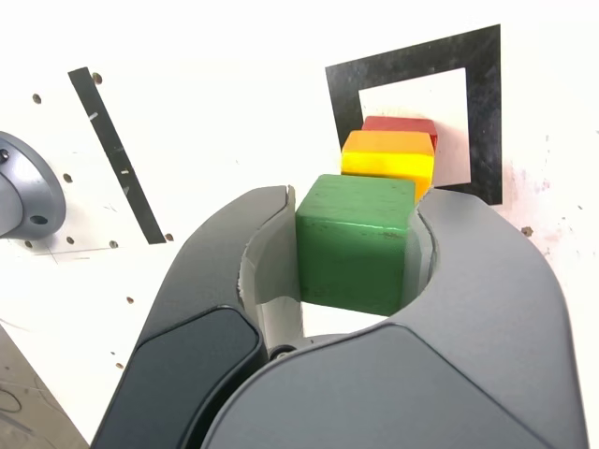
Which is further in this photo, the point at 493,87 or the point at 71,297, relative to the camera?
the point at 71,297

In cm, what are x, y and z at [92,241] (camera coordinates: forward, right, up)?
(34.9, -19.7, -1.6)

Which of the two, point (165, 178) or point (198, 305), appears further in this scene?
point (165, 178)

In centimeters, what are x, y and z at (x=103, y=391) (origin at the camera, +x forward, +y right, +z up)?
(47.4, -25.4, -21.8)

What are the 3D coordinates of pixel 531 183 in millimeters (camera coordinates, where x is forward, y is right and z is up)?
(226, 146, 26)

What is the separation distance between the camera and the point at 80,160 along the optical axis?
0.307m

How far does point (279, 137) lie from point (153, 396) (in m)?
0.213

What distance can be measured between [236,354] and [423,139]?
0.146 m

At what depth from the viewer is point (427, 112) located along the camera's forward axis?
0.222m

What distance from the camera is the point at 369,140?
7.01 inches

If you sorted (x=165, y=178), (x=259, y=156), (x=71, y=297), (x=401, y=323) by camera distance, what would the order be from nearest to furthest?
(x=401, y=323) → (x=259, y=156) → (x=165, y=178) → (x=71, y=297)

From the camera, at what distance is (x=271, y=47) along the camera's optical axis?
8.95 inches

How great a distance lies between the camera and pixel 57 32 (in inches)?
10.20

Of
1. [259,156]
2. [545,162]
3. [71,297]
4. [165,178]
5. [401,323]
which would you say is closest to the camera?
[401,323]

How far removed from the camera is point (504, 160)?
0.224 metres

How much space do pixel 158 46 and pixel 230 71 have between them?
0.054 metres

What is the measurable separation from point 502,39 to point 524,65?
0.019 meters

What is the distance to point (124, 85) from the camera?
26.5 cm

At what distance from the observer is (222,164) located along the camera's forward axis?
27.4 centimetres

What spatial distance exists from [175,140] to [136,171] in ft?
0.163

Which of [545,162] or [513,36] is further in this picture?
[545,162]

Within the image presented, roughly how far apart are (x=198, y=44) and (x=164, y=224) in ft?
0.495

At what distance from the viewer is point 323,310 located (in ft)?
1.034
